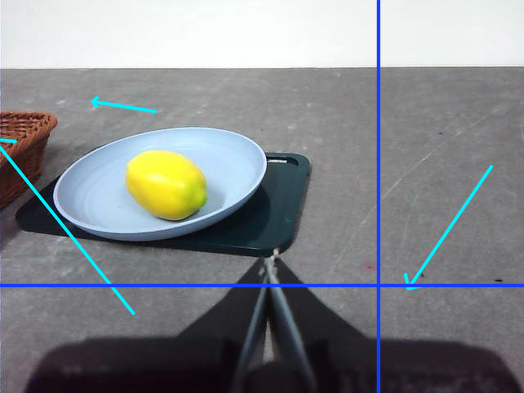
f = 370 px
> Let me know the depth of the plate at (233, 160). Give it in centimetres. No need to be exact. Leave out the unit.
40
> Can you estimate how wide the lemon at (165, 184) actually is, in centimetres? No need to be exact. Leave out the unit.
7
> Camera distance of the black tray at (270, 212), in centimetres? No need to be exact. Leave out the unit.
34
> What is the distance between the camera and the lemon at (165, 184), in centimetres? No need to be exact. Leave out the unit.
31
